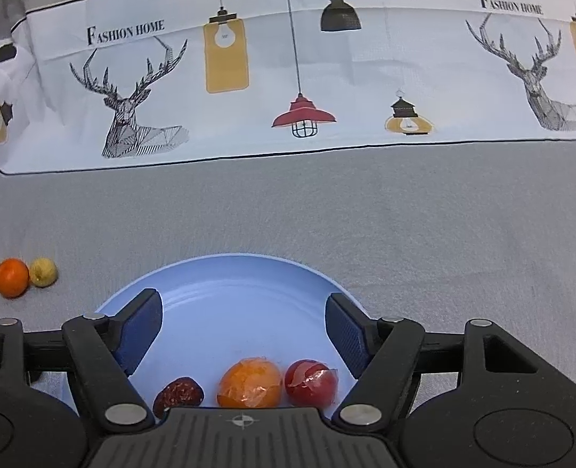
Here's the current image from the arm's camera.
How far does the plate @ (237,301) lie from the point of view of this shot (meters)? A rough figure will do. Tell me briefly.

Close to 0.29 m.

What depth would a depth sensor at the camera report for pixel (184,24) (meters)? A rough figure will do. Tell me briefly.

Around 0.51 m.

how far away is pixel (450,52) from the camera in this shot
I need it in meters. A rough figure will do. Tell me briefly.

Looks like 0.50 m.

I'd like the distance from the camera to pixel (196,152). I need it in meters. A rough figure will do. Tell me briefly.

Pixel (196,152) sits about 0.48 m away.

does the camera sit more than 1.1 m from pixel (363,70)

Nope

